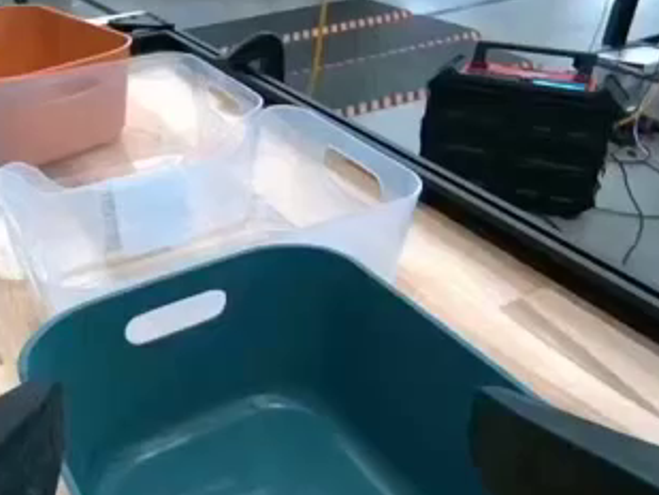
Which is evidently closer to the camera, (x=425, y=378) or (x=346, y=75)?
(x=425, y=378)

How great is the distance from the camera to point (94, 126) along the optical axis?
1.813 ft

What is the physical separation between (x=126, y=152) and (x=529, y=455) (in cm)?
51.3

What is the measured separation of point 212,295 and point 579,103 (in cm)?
205.0

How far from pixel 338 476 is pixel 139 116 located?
1.413 feet

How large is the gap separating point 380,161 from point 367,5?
4016 millimetres

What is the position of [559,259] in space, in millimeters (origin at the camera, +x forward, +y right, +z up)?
(447, 137, -8)

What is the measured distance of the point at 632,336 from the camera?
0.402 m

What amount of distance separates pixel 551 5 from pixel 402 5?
2.544 ft

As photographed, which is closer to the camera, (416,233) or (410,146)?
(416,233)

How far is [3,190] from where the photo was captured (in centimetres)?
34.9

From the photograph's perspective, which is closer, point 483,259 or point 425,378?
point 425,378

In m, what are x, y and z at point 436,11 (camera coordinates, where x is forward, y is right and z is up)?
(4.005, 0.559, 1.281)

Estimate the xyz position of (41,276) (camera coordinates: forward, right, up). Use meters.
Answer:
(0.355, -0.155, -0.015)

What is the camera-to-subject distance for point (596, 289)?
1.400 ft

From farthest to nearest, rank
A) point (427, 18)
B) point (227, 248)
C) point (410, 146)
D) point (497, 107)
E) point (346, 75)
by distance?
point (427, 18) > point (346, 75) > point (410, 146) > point (497, 107) > point (227, 248)

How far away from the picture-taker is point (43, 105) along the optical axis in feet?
1.645

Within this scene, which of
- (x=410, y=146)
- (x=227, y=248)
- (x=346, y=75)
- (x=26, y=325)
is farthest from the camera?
(x=346, y=75)

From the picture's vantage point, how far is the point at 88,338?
0.259 meters

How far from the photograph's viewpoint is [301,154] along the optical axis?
0.445 meters

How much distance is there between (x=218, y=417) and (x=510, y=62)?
2.187 meters

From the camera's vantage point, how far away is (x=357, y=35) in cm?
374.0

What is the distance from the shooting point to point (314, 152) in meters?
0.438
